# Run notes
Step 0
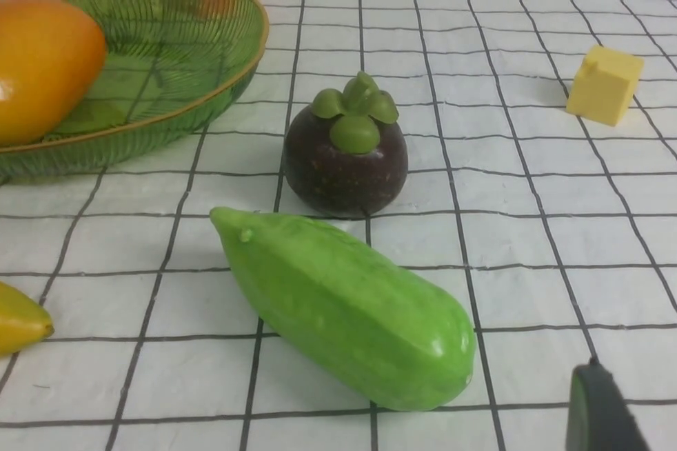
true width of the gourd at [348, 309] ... 4.9 centimetres.
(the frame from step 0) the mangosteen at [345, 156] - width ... 6.5 centimetres.
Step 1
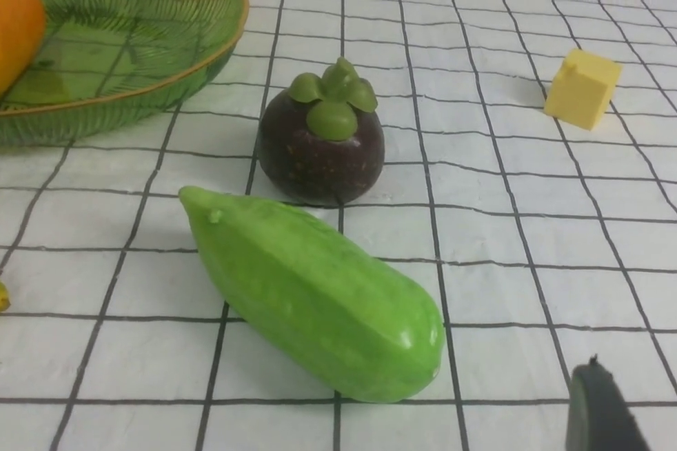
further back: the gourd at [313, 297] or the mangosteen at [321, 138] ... The mangosteen.
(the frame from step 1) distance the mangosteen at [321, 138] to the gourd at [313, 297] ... 10.6 centimetres.
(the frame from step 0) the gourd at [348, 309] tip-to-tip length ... 12.9 centimetres.
